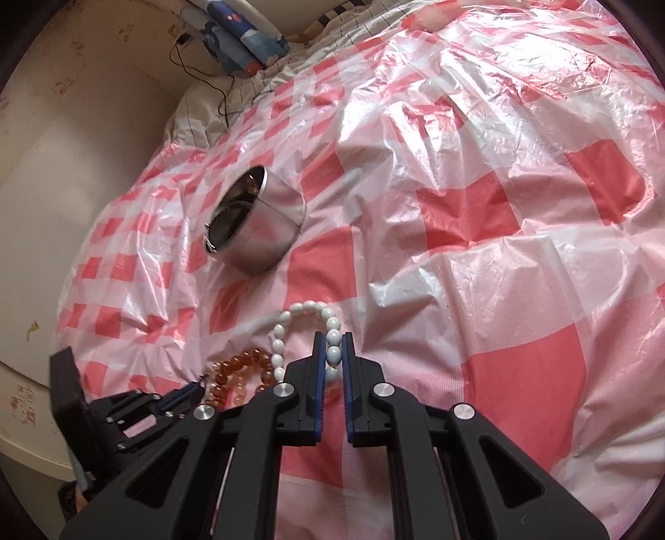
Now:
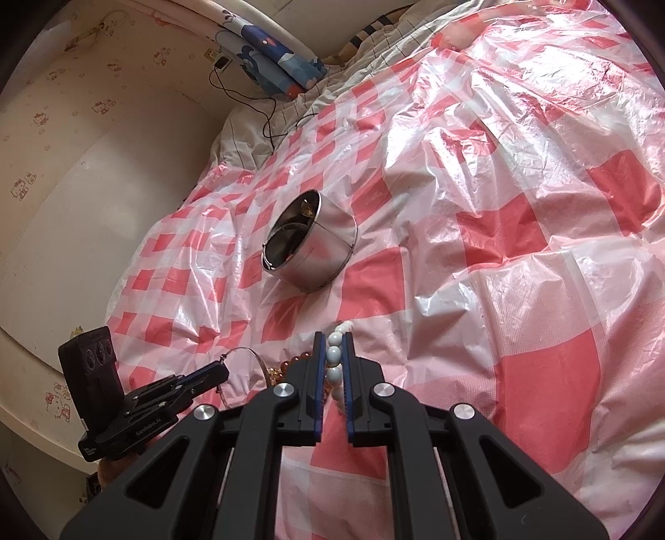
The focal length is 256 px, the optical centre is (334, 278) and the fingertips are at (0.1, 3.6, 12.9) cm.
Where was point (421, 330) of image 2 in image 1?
[376, 321]
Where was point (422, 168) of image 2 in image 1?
[379, 142]
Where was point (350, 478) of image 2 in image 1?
[305, 484]
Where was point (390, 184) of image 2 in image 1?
[343, 159]
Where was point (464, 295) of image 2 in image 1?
[425, 282]
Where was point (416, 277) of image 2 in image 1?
[370, 261]
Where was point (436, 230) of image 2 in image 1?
[393, 208]
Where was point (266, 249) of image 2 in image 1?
[210, 231]
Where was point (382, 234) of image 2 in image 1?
[332, 213]
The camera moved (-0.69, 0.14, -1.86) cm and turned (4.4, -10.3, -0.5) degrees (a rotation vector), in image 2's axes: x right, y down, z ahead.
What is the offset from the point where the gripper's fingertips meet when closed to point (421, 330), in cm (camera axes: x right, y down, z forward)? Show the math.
In image 1: (376, 321)
Lens distortion: too large to triangulate
Estimated depth ≈ 13.0 cm
Right of the camera ≈ 4.7 cm
Down from the camera ≈ 2.8 cm
Offset = (right, down, depth) − fingertips = (4.7, 2.8, 13.0) − (0.1, 3.6, 12.9) = (4.6, -0.8, 0.1) cm
Between the fingers? maybe
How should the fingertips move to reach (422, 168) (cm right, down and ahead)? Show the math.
In image 1: (379, 142)
Lens distortion: too large to triangulate
Estimated depth ≈ 18.8 cm
Right of the camera ≈ 7.3 cm
Down from the camera ≈ -9.0 cm
Offset = (right, down, depth) − fingertips = (7.3, -9.0, 18.8) − (0.1, 3.6, 12.9) = (7.2, -12.6, 5.9) cm
Between the fingers? no
